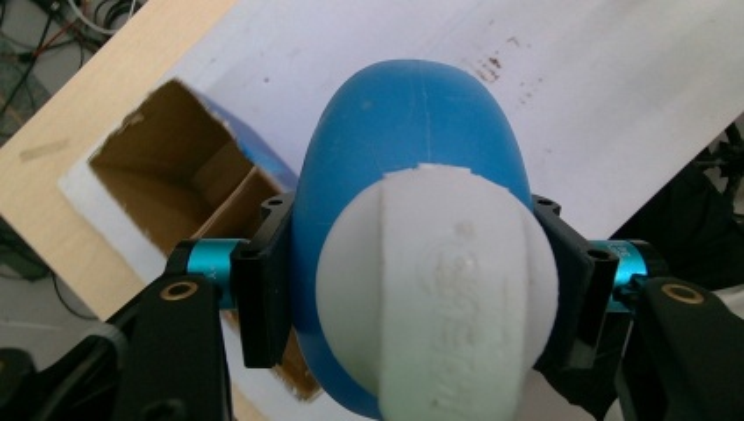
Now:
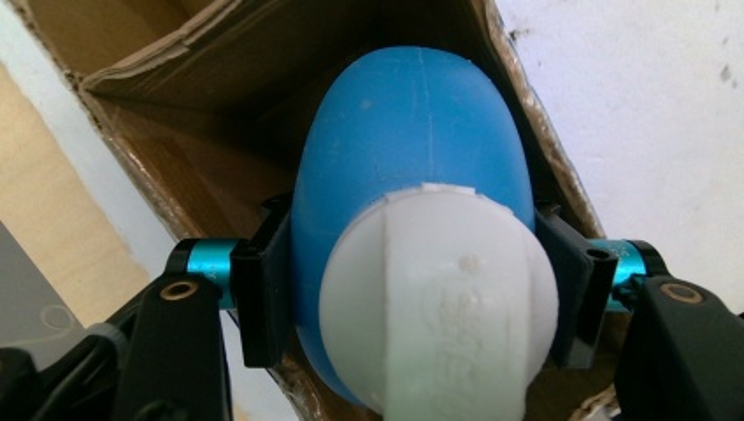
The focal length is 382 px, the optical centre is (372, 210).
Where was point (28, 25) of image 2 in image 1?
[151, 242]
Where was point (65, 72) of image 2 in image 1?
[163, 254]
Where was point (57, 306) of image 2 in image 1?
hidden
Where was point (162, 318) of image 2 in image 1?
on the gripper
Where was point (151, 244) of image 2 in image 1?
hidden
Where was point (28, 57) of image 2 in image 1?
[113, 226]
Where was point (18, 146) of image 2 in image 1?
[111, 277]
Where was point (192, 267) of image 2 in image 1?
on the gripper
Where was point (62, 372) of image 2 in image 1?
on the gripper
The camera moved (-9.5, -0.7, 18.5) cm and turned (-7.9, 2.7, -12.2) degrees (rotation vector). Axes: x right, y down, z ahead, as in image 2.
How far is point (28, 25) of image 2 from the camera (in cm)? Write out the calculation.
Match in image 1: (151, 242)
Lens distortion: small
Corrected for the turn = (151, 242) rotated by (7.9, -2.7, 12.2) degrees = (129, 139)
Shift in y = 139 − 25 = 114 px
Pixels from centre = 139 − 210 = -71 px
Depth = (focal length × move down − pixels from centre × move ahead) / shift = (382 × (-0.7) − (-71) × 18.5) / 114 = (-267.4 − (-1313.5)) / 114 = 1046.1 / 114 = 9.2 cm
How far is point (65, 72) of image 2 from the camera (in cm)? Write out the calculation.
Match in image 1: (163, 254)
Lens distortion: small
Corrected for the turn = (163, 254) rotated by (7.9, -2.7, 12.2) degrees = (140, 154)
Shift in y = 154 − 72 = 82 px
Pixels from centre = 154 − 210 = -56 px
Depth = (focal length × move down − pixels from centre × move ahead) / shift = (382 × (-0.7) − (-56) × 18.5) / 82 = (-267.4 − (-1036)) / 82 = 768.6 / 82 = 9.4 cm
